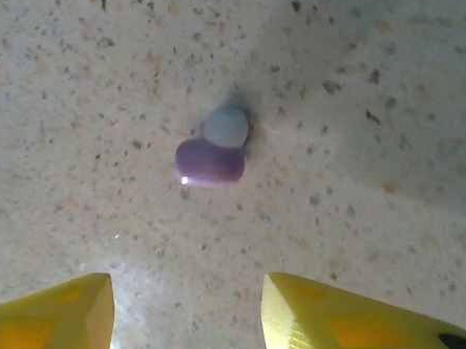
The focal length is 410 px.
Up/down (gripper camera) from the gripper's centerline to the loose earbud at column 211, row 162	Up.
